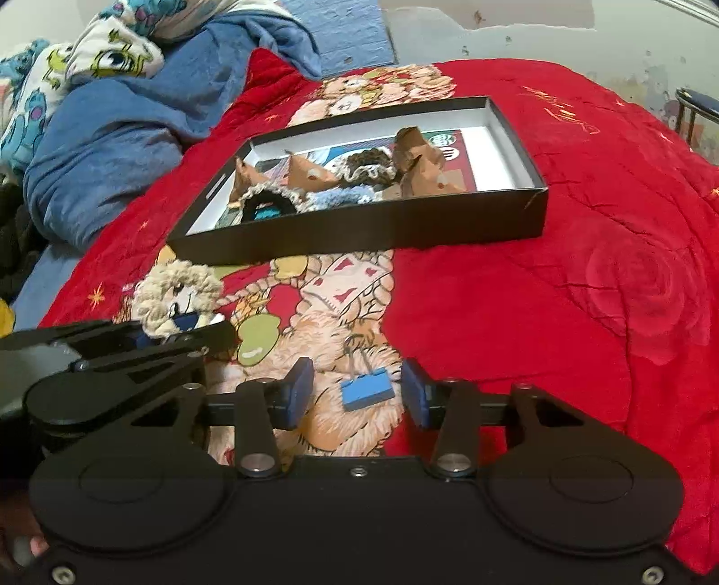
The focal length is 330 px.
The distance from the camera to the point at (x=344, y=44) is 84cm.
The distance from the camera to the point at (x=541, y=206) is 19cm.
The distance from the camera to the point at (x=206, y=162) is 50cm.
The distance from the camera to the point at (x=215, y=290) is 21cm.
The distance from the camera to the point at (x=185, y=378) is 13cm.
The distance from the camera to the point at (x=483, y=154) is 30cm.
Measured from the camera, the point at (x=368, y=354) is 19cm away.
